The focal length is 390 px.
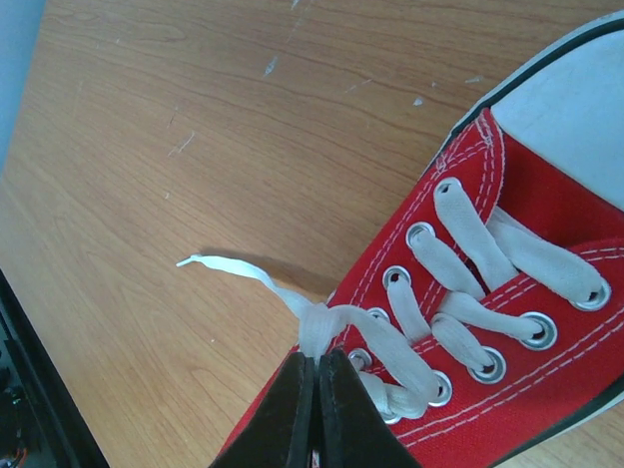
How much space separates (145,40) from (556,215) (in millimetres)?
337

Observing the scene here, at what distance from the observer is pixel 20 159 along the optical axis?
1.571 ft

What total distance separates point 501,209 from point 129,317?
28.4 cm

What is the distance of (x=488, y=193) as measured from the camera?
0.113 m

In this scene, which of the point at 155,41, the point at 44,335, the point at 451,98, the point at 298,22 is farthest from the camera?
the point at 44,335

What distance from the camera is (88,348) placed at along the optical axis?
0.339 metres

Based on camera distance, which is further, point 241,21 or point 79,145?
point 79,145

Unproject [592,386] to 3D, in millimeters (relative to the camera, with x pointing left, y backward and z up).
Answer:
(-75, -104, -41)

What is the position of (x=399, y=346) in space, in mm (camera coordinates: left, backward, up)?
(-27, -119, -34)

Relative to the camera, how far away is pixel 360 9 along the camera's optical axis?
7.79 inches

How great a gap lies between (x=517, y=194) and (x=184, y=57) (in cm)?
26.2

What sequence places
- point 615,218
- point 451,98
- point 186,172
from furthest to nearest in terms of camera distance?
point 186,172 > point 451,98 > point 615,218

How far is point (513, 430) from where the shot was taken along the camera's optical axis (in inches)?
4.28

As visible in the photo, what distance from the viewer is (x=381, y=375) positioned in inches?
4.75

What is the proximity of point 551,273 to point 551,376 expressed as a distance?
28mm

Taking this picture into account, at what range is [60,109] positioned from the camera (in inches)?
16.40

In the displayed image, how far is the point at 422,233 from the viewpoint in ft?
0.403

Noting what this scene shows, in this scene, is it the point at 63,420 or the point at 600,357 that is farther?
the point at 63,420

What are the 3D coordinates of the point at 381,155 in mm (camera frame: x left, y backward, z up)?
(-33, -185, 37)

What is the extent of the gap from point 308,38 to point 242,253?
0.423 ft

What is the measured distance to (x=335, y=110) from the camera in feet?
0.664

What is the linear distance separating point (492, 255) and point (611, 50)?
59 mm

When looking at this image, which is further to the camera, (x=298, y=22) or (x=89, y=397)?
(x=89, y=397)
